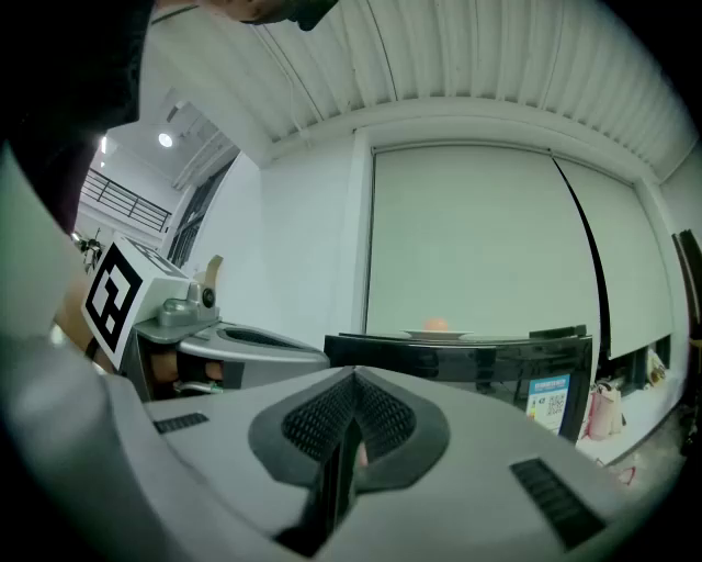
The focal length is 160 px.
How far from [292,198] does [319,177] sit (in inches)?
10.71

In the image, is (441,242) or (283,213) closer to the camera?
(441,242)

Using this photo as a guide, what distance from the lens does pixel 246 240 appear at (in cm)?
125.3

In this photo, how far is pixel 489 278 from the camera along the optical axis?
793 mm

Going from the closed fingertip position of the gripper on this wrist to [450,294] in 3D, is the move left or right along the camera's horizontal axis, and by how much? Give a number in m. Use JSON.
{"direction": "right", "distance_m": 0.533}

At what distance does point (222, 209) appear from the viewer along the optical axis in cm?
167.9

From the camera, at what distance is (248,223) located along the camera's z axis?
132.1 cm

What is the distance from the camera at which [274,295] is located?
3.224ft

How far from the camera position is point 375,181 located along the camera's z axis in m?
1.192

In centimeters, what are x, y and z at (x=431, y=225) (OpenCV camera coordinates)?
(48.8, -36.2, 96.8)

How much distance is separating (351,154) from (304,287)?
110.2cm

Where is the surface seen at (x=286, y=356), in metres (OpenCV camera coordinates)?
(-0.044, 0.047, 0.097)

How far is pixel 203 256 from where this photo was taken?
1.529 m

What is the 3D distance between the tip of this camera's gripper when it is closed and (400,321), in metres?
0.829

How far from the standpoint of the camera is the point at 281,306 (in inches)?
37.11

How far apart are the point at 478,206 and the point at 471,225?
0.177m

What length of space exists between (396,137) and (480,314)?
60.56 inches

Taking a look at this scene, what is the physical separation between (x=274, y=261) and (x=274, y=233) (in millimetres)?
246

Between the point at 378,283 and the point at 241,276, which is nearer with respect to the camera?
the point at 378,283

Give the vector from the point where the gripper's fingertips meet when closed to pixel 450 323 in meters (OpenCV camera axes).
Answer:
(0.516, 0.164, 0.694)

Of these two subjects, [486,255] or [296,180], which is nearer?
[486,255]

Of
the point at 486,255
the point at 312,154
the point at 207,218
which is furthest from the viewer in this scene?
the point at 207,218

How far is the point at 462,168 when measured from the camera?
1006 millimetres

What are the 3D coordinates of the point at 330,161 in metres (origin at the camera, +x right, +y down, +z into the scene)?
(-0.197, -0.990, 1.178)

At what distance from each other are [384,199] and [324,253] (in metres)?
0.614

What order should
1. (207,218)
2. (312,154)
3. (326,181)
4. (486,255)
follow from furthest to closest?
(207,218) > (312,154) > (326,181) > (486,255)

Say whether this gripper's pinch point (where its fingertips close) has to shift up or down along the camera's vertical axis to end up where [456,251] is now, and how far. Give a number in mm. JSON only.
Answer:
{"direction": "up", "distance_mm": 234}
